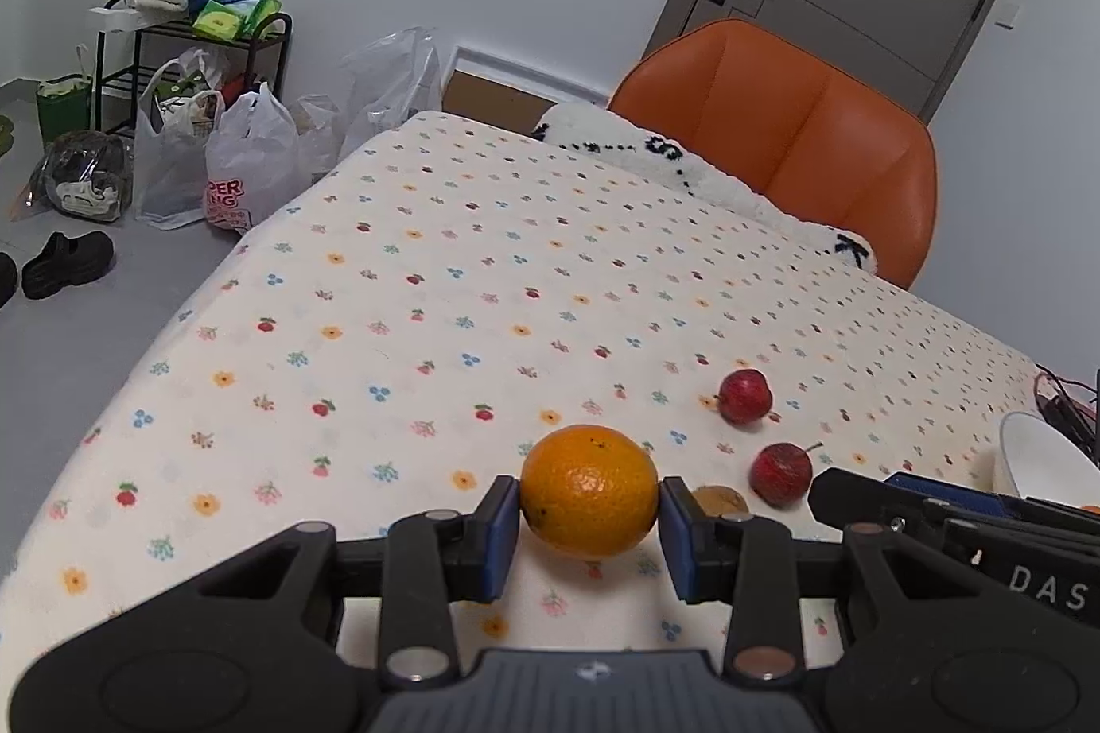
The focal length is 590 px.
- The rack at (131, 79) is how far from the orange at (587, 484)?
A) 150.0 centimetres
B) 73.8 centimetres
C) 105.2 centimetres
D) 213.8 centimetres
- D
